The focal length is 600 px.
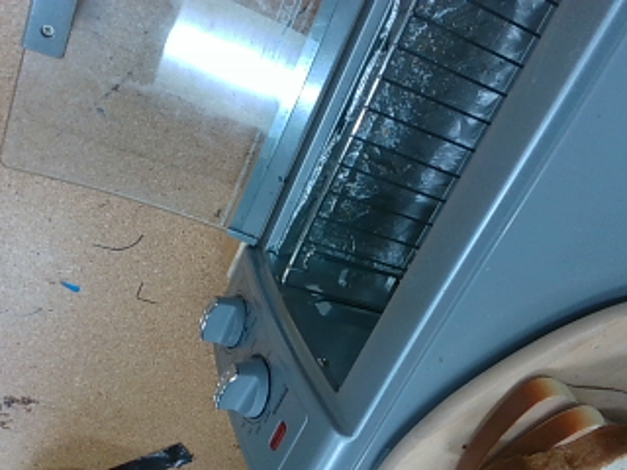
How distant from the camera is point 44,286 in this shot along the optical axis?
19.56 inches

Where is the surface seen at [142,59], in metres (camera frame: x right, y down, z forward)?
(-0.127, -0.121, 0.423)

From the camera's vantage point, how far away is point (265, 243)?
424mm

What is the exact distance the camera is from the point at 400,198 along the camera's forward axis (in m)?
0.45

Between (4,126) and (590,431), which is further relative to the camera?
(4,126)

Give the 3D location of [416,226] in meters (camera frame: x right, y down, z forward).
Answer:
(0.072, -0.005, 0.462)

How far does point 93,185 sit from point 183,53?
0.12m

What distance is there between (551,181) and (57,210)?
1.213 feet

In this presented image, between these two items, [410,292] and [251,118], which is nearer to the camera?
[410,292]

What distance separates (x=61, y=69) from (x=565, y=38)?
332 millimetres

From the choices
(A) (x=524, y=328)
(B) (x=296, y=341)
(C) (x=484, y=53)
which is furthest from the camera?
(C) (x=484, y=53)

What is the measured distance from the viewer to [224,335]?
1.335 feet

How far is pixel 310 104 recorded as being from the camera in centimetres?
39.4

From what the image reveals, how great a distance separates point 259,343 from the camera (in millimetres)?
379

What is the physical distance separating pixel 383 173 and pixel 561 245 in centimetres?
18.7

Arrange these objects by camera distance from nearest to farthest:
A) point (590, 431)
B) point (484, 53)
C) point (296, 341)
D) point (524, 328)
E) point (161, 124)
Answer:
point (590, 431)
point (524, 328)
point (296, 341)
point (484, 53)
point (161, 124)

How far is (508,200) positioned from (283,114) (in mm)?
196

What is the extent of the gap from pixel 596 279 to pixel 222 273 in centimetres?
33.0

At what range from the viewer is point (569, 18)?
0.23 m

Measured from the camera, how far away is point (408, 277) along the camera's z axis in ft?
0.94

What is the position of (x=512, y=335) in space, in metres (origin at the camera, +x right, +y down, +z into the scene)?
(0.089, 0.048, 0.282)

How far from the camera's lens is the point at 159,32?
0.42m
